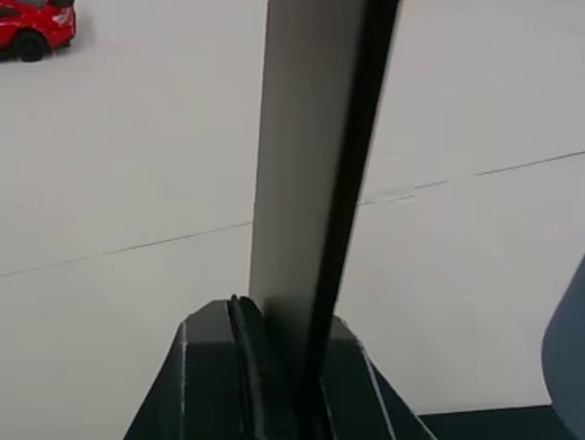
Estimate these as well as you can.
If you measured straight from point 302,354 to point 39,263 with a ruler, what would you get? No need to be exact. Tell me briefly. Answer: As the crow flies, point 302,354 to point 39,263 is 158 millimetres.
If I'm looking through this camera, how far away is point 376,218? No need to be exact. Tell me briefly. Answer: The distance from the camera to point 376,218 is 223 millimetres.
camera to point 423,224 distance pls
No need to be exact. Tell me briefly. Answer: Point 423,224 lies at roughly 222 millimetres from the camera.
Would point 52,237 be more than 300 millimetres from the camera in this shot? Yes or no? Answer: no
